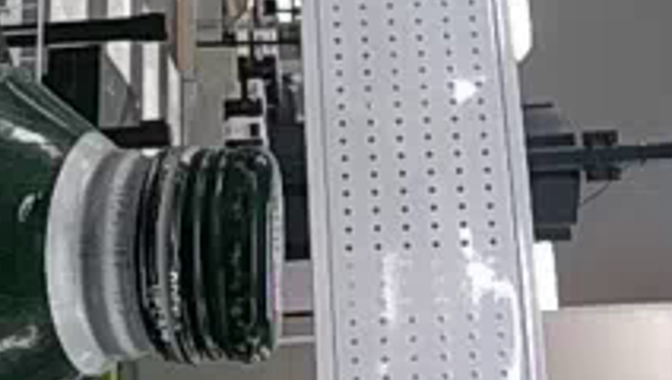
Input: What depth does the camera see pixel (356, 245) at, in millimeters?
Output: 594 millimeters
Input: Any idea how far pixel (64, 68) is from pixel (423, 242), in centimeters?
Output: 203.8 centimeters
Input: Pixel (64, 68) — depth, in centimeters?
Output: 231.2 centimeters
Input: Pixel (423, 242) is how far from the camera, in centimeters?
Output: 59.8 centimeters
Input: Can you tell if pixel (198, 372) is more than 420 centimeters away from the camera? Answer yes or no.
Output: no
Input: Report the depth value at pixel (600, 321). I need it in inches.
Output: 88.2 inches
